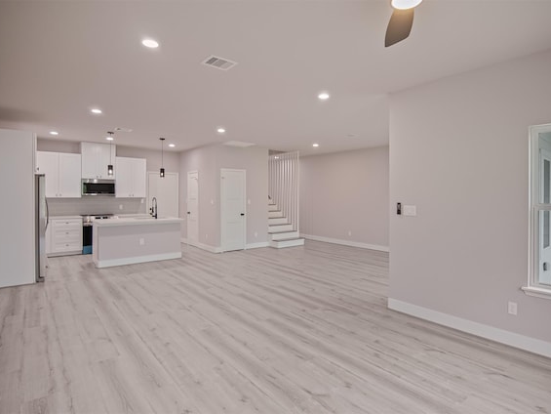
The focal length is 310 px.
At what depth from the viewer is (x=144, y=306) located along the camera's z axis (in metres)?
4.04

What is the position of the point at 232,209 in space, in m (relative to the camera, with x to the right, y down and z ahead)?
(-1.10, 0.06, 8.06)

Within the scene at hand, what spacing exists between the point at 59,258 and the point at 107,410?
6.40 meters

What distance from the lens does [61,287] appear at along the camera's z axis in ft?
16.1

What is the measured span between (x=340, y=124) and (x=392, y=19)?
3993 mm

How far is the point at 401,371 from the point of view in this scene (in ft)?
8.18

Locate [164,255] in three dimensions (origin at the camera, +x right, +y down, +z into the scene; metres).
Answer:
(-2.43, 1.06, 6.88)

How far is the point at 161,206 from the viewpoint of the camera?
9.25 meters

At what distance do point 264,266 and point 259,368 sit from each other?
12.4 ft

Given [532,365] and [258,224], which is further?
[258,224]

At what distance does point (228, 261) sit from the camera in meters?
6.81

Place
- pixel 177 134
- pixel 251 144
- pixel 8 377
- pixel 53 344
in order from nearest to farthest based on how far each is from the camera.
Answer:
pixel 8 377 < pixel 53 344 < pixel 177 134 < pixel 251 144

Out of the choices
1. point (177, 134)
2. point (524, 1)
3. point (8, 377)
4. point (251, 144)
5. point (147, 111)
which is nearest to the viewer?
point (524, 1)

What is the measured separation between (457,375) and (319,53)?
9.76 ft

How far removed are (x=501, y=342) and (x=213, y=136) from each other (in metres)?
6.05

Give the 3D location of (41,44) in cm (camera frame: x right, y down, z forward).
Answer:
(-207, -144, 281)

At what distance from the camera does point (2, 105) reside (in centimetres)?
471

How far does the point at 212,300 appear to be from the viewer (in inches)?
167

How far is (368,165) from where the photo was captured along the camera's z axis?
336 inches

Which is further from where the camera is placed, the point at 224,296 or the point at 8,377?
the point at 224,296

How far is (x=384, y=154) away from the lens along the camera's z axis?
8.13 metres

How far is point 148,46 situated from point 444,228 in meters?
3.46

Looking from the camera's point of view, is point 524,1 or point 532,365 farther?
point 532,365
